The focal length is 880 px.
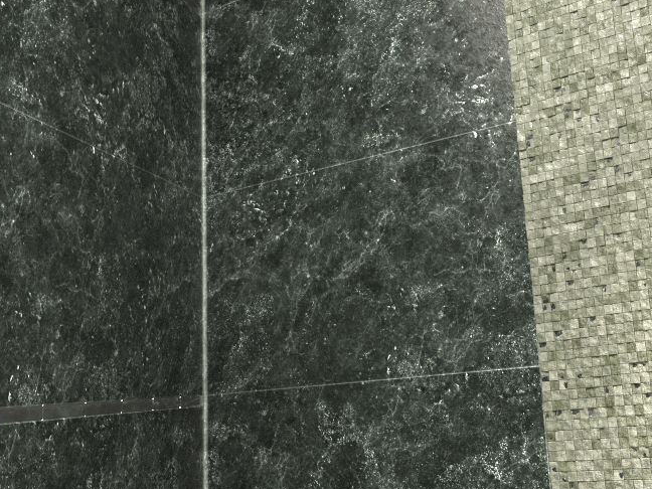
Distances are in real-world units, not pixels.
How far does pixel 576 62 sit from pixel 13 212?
1157mm

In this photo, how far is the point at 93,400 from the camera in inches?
78.9

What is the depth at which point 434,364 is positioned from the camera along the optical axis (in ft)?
6.69

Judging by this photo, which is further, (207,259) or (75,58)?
(207,259)

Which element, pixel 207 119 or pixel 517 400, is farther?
pixel 207 119

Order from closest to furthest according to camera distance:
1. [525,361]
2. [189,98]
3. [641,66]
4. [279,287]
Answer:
[641,66], [525,361], [279,287], [189,98]

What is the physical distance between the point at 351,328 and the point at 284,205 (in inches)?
15.9

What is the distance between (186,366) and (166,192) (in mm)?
457

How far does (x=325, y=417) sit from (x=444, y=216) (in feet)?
1.93

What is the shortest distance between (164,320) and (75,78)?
65 cm

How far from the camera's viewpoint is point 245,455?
242 cm

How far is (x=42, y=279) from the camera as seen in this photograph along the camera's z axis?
1.86 metres

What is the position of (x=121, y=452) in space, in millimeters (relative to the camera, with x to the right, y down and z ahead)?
(-434, 451, 2100)

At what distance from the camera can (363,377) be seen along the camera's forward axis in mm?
2175

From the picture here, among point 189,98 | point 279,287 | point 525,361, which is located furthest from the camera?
point 189,98

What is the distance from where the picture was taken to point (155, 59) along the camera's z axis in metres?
2.40

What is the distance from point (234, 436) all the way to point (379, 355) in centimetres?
52

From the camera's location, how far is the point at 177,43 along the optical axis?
254cm

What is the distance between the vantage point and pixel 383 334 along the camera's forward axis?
2147 millimetres

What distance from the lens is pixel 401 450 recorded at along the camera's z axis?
2080mm

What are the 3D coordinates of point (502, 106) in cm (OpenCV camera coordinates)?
(40, -32, 197)

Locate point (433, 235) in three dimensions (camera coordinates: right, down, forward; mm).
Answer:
(250, -19, 2075)

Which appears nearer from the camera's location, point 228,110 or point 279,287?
point 279,287
